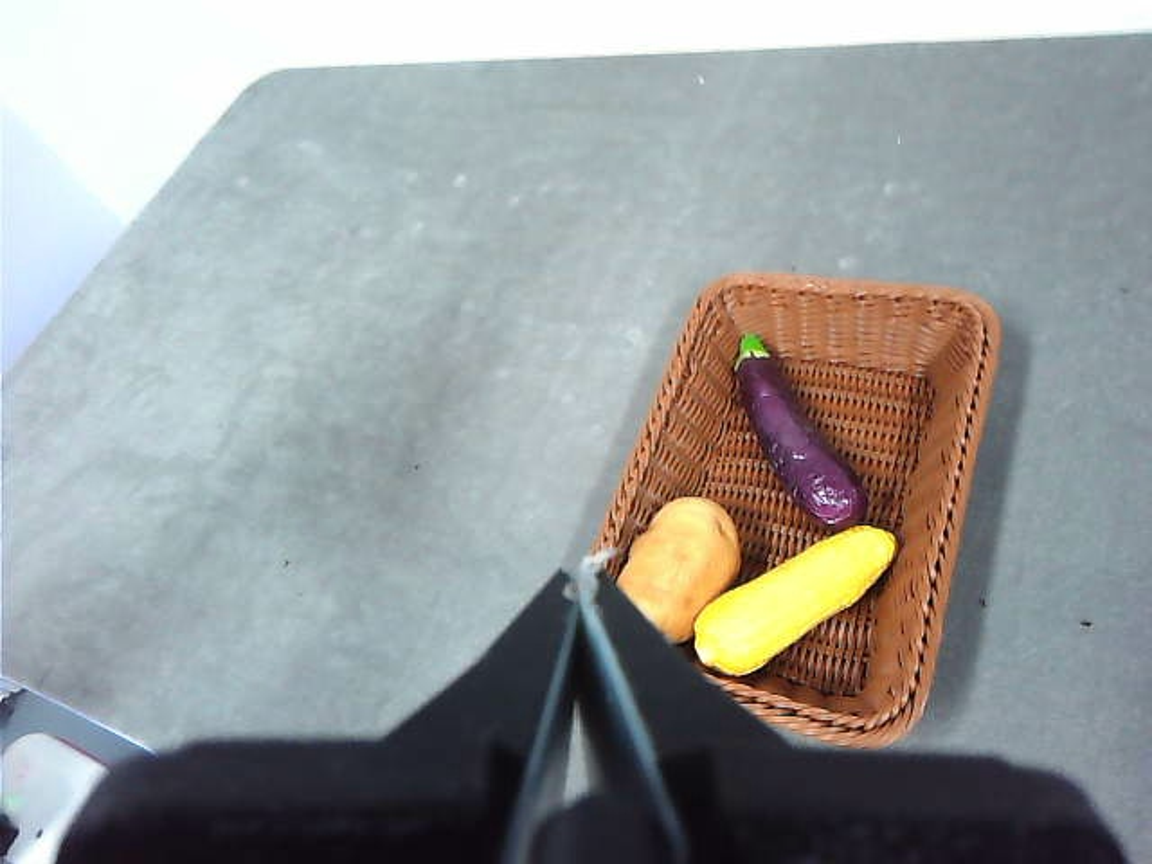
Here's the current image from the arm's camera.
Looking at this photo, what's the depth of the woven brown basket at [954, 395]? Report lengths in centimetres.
49.2 centimetres.
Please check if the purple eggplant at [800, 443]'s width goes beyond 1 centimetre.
Yes.
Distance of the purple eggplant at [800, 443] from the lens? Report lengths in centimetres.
49.1 centimetres.
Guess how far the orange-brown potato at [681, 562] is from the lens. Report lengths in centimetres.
45.2 centimetres.
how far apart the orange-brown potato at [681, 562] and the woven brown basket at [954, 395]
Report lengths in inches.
7.8 inches.
